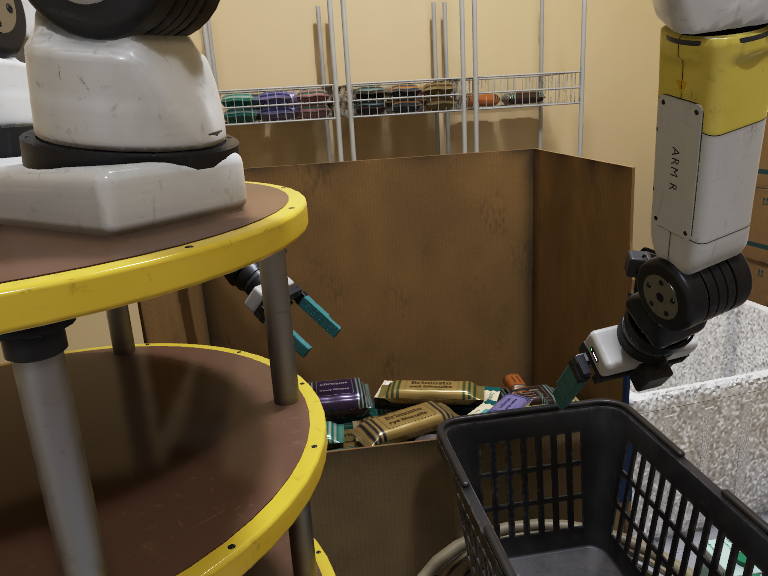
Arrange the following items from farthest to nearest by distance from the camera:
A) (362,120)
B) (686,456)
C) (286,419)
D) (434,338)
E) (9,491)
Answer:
1. (362,120)
2. (434,338)
3. (686,456)
4. (286,419)
5. (9,491)

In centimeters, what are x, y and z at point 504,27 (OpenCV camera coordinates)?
(45.5, -98.4, 243.3)

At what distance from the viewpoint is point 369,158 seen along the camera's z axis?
246.2cm

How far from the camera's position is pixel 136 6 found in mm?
441

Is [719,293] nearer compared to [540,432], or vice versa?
[719,293]

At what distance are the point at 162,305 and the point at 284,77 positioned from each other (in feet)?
4.793

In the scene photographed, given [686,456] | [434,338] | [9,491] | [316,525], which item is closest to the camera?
[9,491]

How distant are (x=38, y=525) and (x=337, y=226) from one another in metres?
1.047

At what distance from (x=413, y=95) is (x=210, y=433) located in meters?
1.661

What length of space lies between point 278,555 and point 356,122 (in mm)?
1876

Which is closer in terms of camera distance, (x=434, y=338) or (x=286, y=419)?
(x=286, y=419)

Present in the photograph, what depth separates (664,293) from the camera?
0.587 meters

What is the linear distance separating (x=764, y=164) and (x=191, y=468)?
6.317 feet

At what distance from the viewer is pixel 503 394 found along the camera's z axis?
139.6 centimetres

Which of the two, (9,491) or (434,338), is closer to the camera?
(9,491)

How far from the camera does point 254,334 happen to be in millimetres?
1534

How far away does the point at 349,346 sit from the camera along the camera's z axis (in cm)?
157.2

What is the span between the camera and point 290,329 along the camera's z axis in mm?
671

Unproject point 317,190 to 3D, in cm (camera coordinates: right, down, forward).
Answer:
(-15.1, -22.1, 145.9)

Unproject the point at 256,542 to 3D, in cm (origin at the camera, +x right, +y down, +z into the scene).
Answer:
(-9.6, 19.1, 48.4)

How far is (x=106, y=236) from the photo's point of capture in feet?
1.494

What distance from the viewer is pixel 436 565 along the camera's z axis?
1002mm

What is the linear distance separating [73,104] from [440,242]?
1129 mm
